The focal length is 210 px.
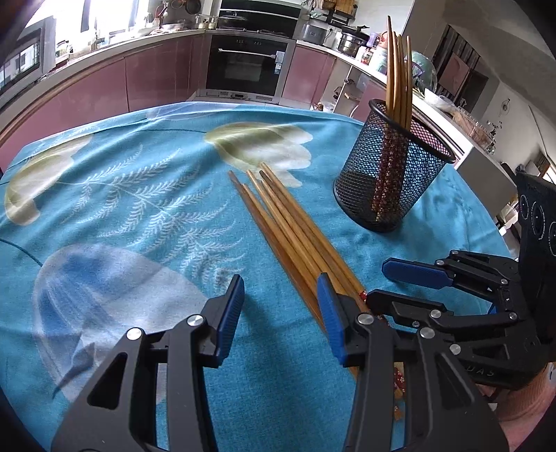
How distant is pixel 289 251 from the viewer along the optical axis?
0.150m

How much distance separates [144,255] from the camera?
0.400 ft

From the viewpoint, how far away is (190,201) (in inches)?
6.26

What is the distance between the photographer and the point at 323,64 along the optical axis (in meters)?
1.705

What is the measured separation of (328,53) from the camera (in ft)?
5.216

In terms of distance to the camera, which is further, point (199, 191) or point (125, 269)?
point (199, 191)

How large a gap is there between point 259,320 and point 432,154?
159 mm

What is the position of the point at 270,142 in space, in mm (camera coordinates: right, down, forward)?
(-10, -97, 237)

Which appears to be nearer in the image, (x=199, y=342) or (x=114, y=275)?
(x=199, y=342)

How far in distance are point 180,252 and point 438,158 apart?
193 millimetres

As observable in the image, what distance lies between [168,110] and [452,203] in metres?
0.463

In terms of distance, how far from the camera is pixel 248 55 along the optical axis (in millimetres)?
1620

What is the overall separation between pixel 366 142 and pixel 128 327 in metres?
0.214

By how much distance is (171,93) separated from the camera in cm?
122.1

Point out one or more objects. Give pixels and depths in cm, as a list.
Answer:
- holder (389, 181): 15.1 cm
- blue flowered tablecloth (139, 209): 14.3 cm

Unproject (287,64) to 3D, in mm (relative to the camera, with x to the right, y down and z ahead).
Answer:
(82, -1613, 1717)

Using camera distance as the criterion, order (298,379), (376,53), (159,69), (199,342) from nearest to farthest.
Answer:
(199,342) → (298,379) → (159,69) → (376,53)

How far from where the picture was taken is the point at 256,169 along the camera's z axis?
20.1 centimetres
